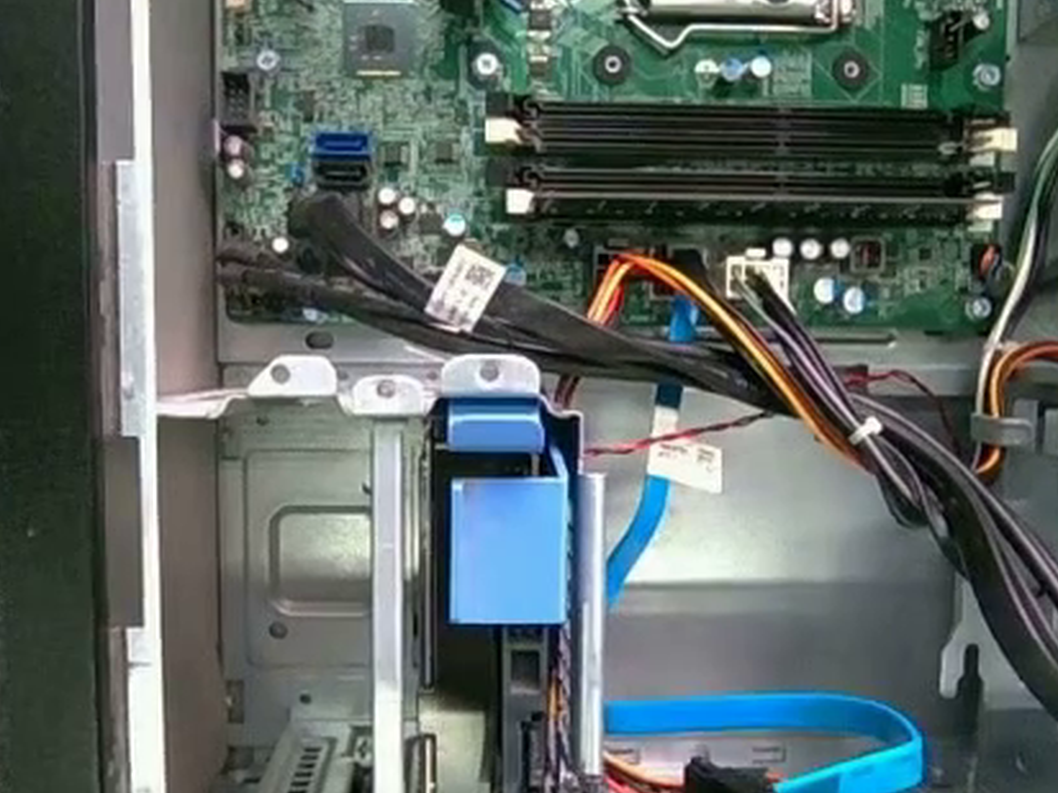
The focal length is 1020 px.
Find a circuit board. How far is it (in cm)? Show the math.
Location: (340, 37)
Edges: (224, 75), (1002, 75)
Size in the image = 1002 − 224 = 778 px
Actual size ≈ 23.7 cm
Distance from the camera = focal length × actual size ÷ size in the image = 1020 × 23.7 ÷ 778 = 31.1 cm
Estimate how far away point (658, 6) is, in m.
0.305
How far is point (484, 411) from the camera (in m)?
0.177
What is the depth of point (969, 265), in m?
0.320
